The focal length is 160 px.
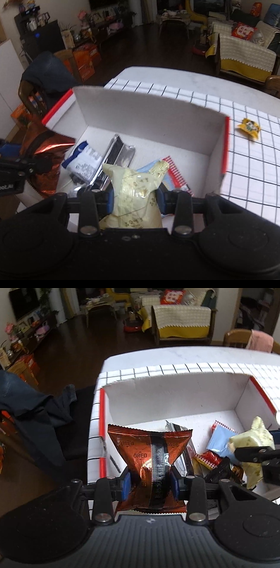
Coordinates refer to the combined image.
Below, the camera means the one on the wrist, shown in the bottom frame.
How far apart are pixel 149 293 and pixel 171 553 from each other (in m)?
4.07

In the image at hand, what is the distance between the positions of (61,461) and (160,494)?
62.2cm

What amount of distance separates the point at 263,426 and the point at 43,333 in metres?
3.70

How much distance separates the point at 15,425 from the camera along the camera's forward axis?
516 mm

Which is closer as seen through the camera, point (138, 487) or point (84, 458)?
point (138, 487)

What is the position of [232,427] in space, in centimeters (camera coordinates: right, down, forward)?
(19.7, -0.3, 30.2)

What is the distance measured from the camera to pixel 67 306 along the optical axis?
305.4 cm

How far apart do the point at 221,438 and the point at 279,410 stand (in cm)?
27.3

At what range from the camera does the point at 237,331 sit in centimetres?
58.0

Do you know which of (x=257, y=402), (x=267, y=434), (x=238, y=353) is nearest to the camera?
(x=267, y=434)

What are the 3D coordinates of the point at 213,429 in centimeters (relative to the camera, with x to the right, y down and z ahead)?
(14.0, 0.3, 28.7)

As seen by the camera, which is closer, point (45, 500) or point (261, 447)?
point (45, 500)

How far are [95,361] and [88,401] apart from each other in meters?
1.24

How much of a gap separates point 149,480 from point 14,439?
0.65 meters

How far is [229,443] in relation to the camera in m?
0.17

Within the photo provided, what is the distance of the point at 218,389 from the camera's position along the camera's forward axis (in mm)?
274

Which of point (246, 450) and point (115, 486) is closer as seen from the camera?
point (115, 486)

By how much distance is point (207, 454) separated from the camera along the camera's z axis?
0.24m

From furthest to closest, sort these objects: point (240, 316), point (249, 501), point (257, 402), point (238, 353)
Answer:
point (240, 316) → point (238, 353) → point (257, 402) → point (249, 501)

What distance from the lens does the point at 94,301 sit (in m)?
2.36

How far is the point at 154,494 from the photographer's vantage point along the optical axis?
0.12 meters

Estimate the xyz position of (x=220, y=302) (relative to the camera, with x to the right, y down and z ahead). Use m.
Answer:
(0.975, -1.612, 1.383)

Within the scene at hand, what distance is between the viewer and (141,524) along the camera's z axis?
0.186 feet
